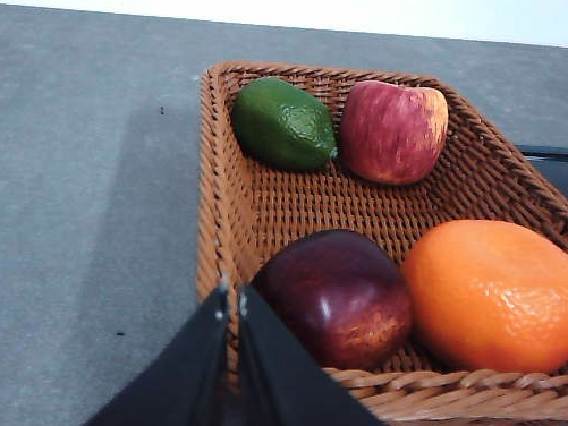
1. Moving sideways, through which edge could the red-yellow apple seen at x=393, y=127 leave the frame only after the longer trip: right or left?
Left
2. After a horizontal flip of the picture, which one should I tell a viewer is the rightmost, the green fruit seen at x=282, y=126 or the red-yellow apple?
The green fruit
